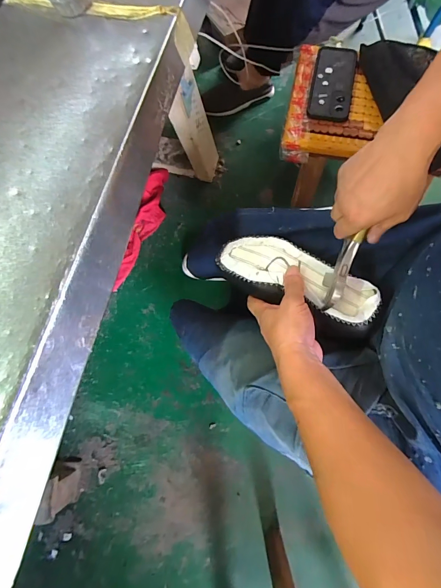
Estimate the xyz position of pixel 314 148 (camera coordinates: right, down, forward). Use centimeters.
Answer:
(18.0, -27.9, 55.8)

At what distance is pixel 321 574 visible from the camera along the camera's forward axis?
0.891 meters

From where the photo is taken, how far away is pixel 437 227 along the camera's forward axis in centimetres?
36.4

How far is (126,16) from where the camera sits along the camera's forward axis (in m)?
0.356

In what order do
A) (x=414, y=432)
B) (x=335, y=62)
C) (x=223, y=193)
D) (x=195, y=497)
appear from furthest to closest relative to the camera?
(x=223, y=193), (x=195, y=497), (x=335, y=62), (x=414, y=432)

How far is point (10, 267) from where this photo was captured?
34.5cm

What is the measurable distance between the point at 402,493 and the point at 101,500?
94.7 centimetres

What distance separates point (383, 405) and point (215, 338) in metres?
0.251

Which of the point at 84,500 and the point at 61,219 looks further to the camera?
the point at 84,500

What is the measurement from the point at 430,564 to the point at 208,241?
44.7 centimetres

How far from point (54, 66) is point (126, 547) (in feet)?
3.498

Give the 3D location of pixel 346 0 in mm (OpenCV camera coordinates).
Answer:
(298, -700, 637)

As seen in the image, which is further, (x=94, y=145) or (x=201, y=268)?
(x=201, y=268)

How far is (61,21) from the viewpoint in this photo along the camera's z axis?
37.4 centimetres

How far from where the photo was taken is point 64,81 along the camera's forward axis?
0.359 meters

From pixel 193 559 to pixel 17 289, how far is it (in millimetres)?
899

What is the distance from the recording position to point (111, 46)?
355 mm

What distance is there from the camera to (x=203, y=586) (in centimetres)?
93.2

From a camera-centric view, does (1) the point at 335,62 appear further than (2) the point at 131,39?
Yes

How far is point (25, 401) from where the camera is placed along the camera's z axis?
0.324 metres

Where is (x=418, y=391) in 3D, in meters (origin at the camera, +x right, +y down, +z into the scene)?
(0.208, 0.096, 0.332)

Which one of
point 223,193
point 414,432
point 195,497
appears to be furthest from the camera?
point 223,193

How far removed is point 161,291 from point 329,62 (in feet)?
2.524
